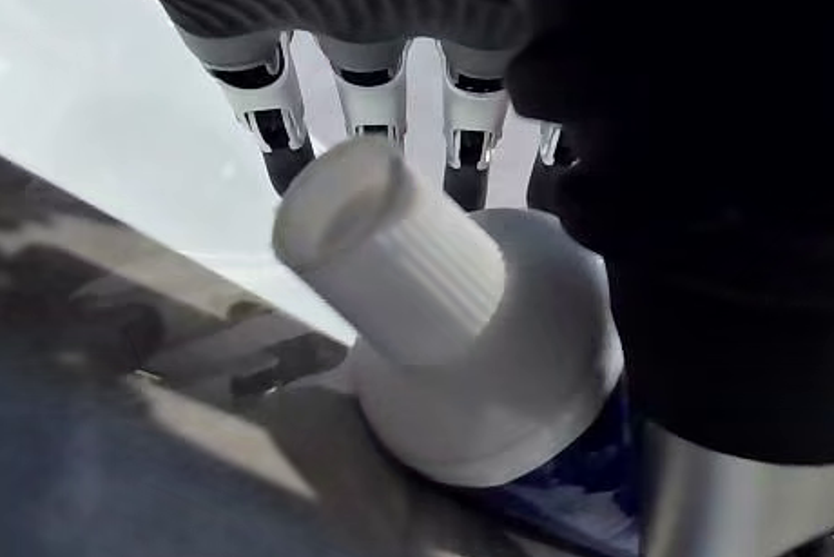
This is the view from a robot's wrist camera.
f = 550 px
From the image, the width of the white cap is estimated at 2.3 centimeters.
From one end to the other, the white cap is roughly 3.6 centimeters.
